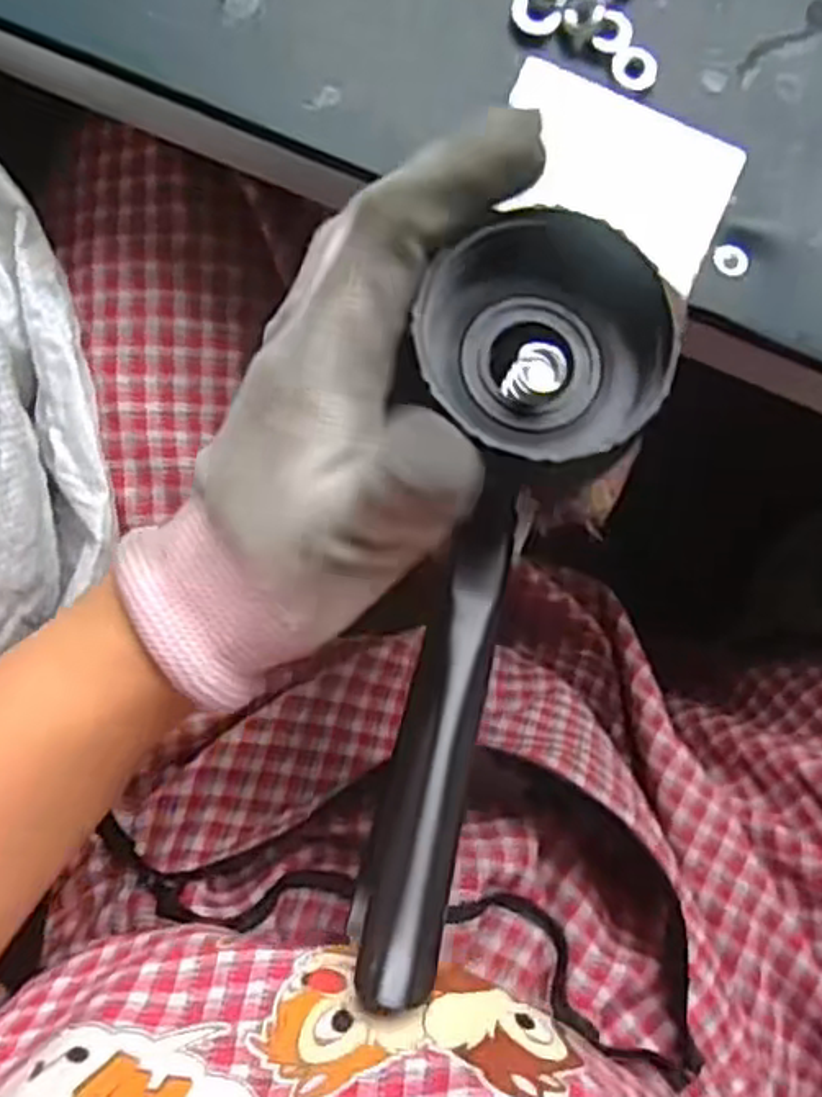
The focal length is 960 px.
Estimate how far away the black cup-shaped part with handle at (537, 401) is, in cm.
25.0
